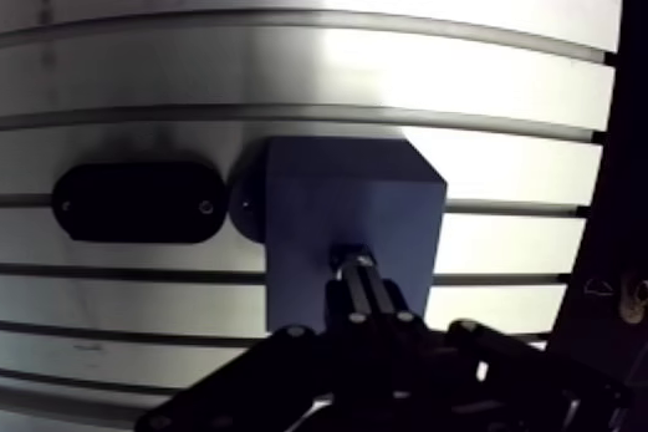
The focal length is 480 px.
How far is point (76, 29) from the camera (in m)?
0.226
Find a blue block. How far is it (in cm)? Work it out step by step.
Location: (355, 187)
Edges: (265, 234), (438, 234)
Apparent span = 438 - 265 = 173 px
Physical span: about 7.3 cm
Depth = focal length * physical span / apparent span = 480 * 7.3 / 173 = 20.3 cm
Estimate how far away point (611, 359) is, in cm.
158.2
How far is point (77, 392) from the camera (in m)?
0.339
